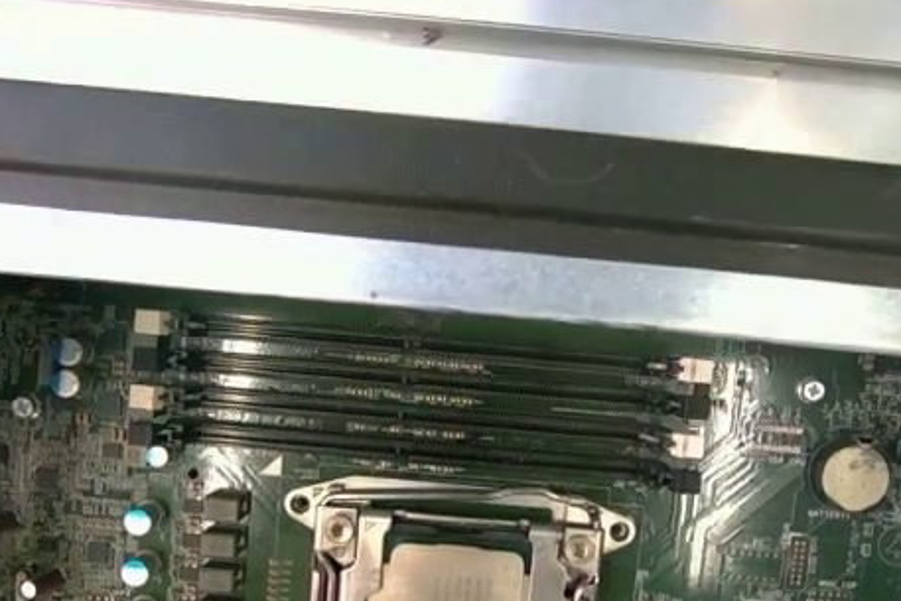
Question: Point to the coin battery. (Use null if it's out of view.)
Answer: (850, 475)

Question: Give the pixel coordinates of the green motherboard. (Use null if it's out of view.)
Answer: (50, 483)

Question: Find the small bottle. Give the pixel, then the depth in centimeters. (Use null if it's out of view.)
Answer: null

